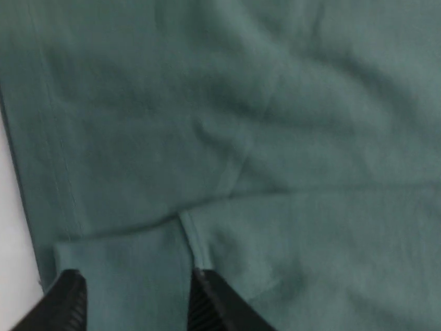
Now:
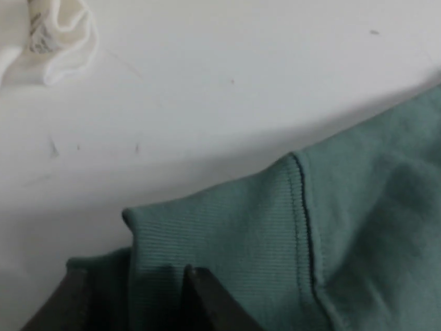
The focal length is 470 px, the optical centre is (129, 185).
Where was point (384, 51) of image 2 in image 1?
out of view
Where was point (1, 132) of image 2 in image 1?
out of view
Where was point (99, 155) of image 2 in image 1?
out of view
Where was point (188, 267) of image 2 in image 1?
on the gripper
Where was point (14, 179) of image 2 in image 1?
out of view
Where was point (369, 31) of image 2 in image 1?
out of view
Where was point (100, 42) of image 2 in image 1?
out of view
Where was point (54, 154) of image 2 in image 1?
out of view
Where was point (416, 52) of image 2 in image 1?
out of view
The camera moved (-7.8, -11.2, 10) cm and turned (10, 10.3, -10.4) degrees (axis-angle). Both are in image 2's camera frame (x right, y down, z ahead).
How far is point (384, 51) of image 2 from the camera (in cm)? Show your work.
Match in image 1: out of view, so can't triangulate
Depth ≈ 17.3 cm
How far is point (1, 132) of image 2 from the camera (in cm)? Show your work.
Match in image 1: out of view, so can't triangulate
Depth ≈ 14.2 cm
